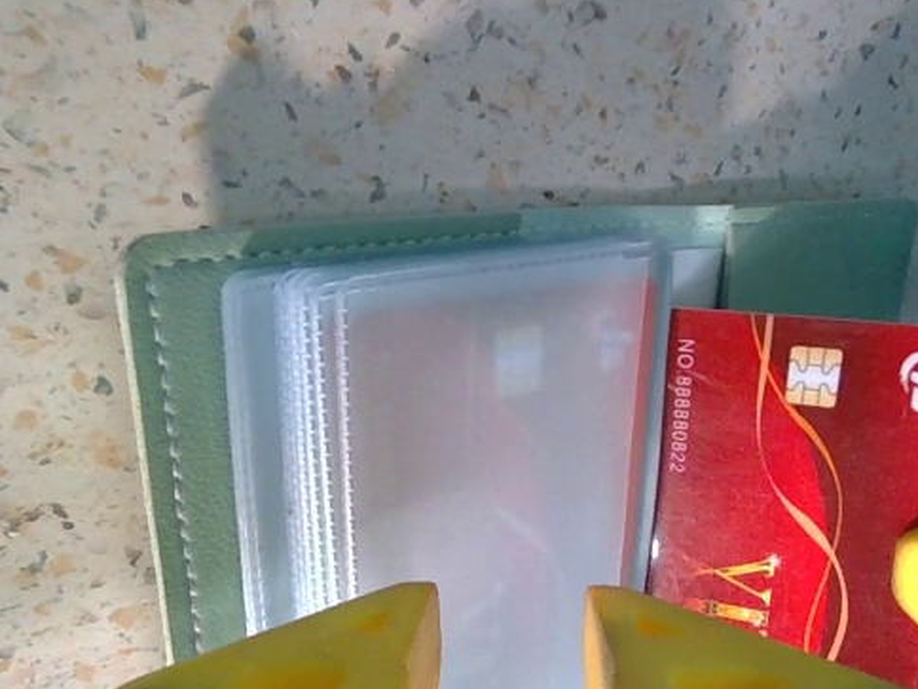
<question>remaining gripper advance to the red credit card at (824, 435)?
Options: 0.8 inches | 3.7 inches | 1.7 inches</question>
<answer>1.7 inches</answer>
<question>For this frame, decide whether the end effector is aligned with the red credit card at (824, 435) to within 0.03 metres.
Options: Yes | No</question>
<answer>No</answer>
